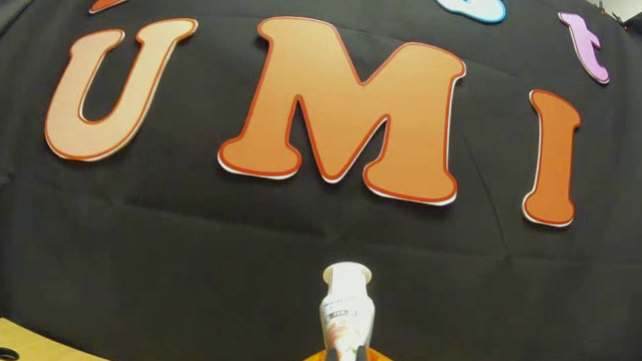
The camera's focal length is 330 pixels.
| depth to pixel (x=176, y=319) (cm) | 42.7 |
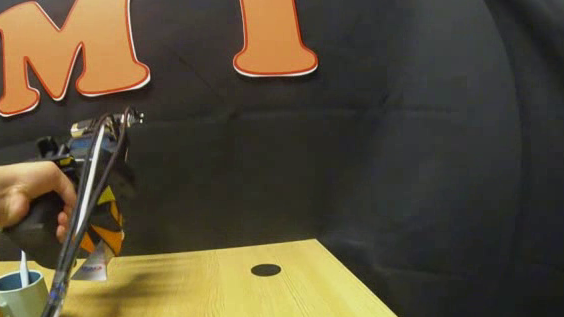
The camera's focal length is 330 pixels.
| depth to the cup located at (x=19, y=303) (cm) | 23.8 |
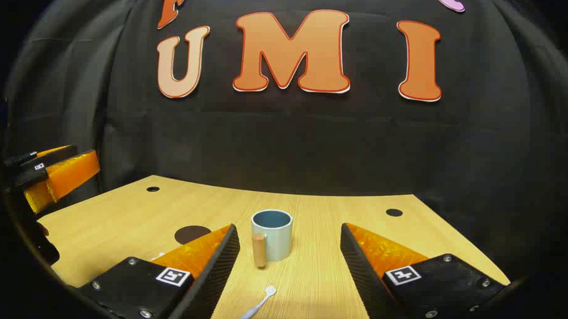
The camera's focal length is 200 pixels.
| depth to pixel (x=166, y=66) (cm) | 63.9 |
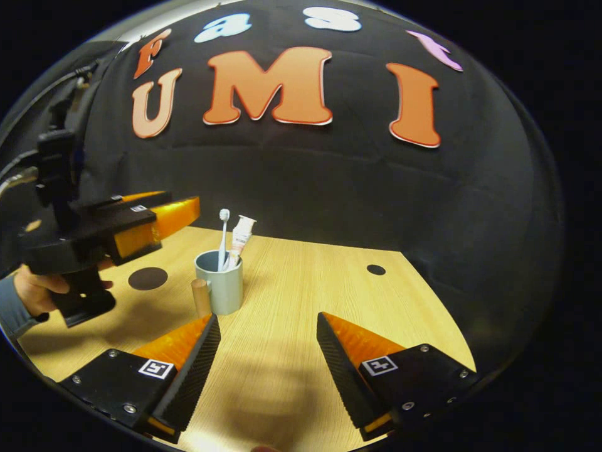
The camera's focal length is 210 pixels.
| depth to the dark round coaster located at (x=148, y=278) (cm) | 33.7 |
